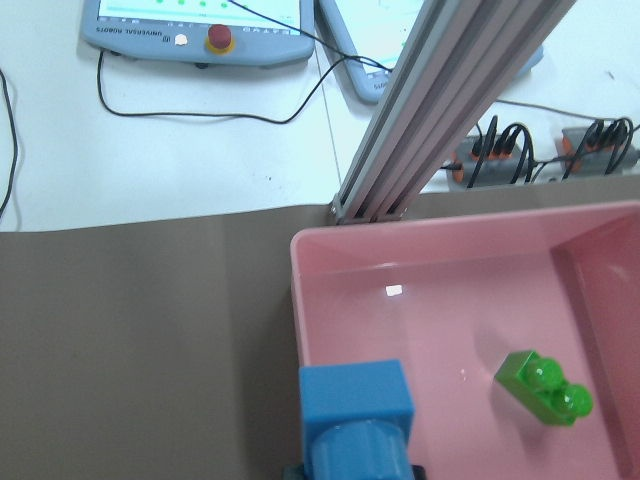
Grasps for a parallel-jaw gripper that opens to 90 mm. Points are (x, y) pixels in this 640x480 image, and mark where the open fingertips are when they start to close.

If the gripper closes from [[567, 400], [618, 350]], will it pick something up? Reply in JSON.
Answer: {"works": false, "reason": "finger_hits_object"}

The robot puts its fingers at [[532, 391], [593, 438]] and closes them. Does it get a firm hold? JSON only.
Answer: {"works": false, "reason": "finger_hits_object"}

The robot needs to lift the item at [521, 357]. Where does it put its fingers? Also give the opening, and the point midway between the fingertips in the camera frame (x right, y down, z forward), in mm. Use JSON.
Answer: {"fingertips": [[509, 406], [573, 371]], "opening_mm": 74, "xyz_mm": [199, 131, 417]}

